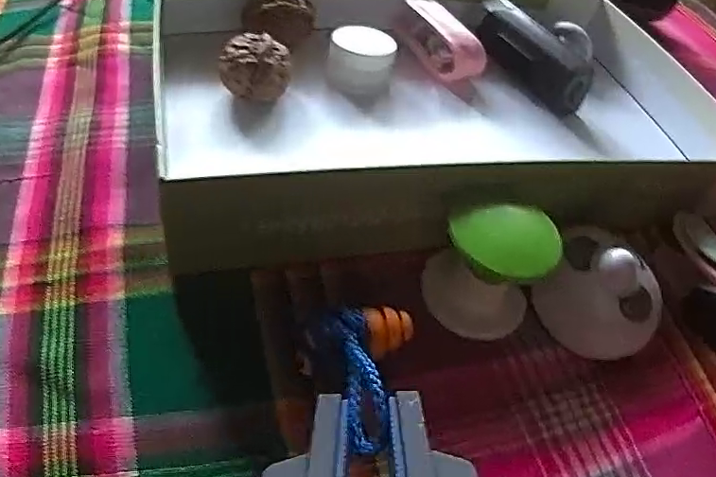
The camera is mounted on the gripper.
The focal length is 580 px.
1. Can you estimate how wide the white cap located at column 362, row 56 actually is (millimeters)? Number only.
26
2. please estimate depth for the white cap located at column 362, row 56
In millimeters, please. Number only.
223
